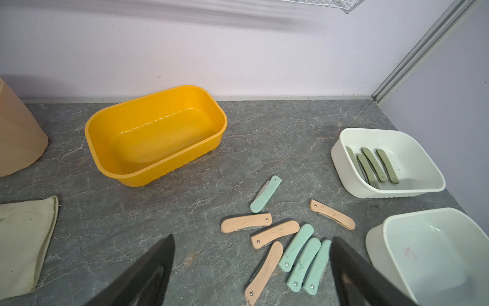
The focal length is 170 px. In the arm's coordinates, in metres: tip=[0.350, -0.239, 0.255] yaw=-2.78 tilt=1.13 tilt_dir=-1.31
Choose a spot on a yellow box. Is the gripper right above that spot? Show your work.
Yellow box: pixel (148, 134)
Spot straight below the gripper: (217, 277)
Offset right in the picture ≈ -0.182 m
Offset up in the picture ≈ 0.253 m
Picture right, in the arm's axes = (cos(yaw), sin(yaw)) = (cos(-2.78), sin(-2.78)) = (-0.935, -0.354)
Picture up, in the arm's axes = (-sin(yaw), cos(yaw)) = (0.354, -0.935)
Move = offset right × picture right + offset up × picture up = -0.182 × (-0.935, -0.354) + 0.253 × (0.354, -0.935) = (0.260, -0.172) m
New position = tip + move = (0.350, -0.239) + (0.260, -0.172) = (0.610, -0.411) m
Distance to move = √(0.260² + (-0.172)²) = 0.312 m
Lined up (within 0.02 m)? 0.312 ≥ 0.02, so no
